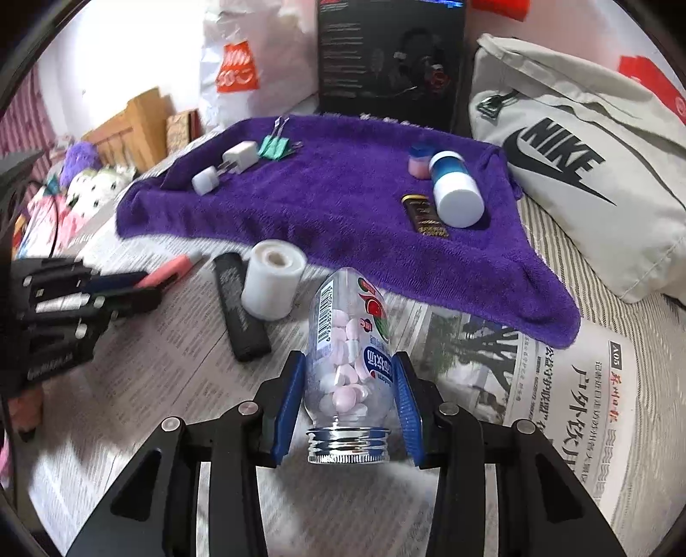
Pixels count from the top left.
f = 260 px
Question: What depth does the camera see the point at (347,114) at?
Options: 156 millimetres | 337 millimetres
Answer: 337 millimetres

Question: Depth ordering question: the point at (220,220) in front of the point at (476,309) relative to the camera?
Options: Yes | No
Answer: No

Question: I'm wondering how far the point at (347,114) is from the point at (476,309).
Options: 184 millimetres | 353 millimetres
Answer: 353 millimetres

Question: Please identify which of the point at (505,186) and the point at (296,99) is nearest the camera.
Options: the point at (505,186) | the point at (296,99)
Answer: the point at (505,186)

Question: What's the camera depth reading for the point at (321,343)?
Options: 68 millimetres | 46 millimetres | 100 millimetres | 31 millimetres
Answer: 100 millimetres

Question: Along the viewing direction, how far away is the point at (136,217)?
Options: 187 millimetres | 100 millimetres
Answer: 187 millimetres

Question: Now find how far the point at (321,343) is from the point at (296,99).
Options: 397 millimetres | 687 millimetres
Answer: 397 millimetres

